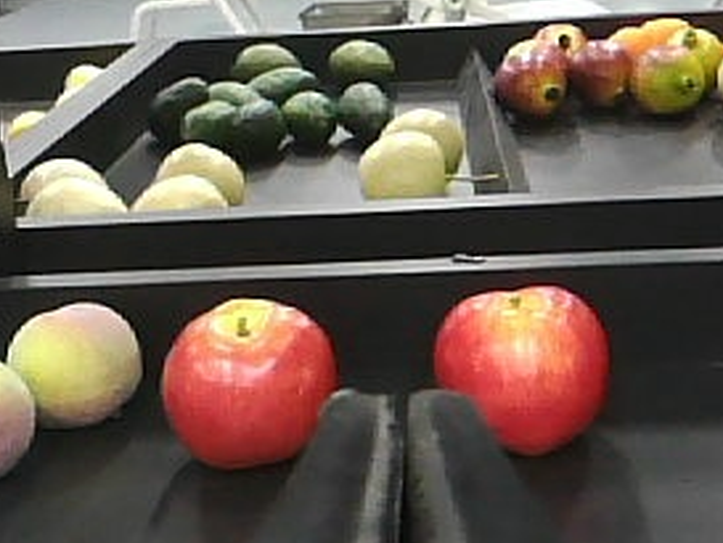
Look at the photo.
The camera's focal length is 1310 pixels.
Input: Check the photo: how much farther is the spot at column 353, row 250 than the spot at column 573, row 284 in centimeters? Just the number.
Output: 12.7
Input: Looking at this photo, what's the depth of the spot at column 462, row 411 in centimeters? Just the number.
Output: 11.1
Input: Tell which is farther away: the spot at column 478, row 154 or the spot at column 647, row 382.
Output: spot at column 478, row 154
Input: Which one is closer to the lens, the spot at column 464, row 401 or the spot at column 72, row 149, in this image?
Output: spot at column 464, row 401
Input: What's the distance between the spot at column 462, row 411 and the spot at column 72, row 149 in centimeters? Just the number.
Output: 118.8
Input: Could you work out the distance between the spot at column 647, row 382 and the spot at column 478, row 154 in centimeters? Just the number.
Output: 46.4
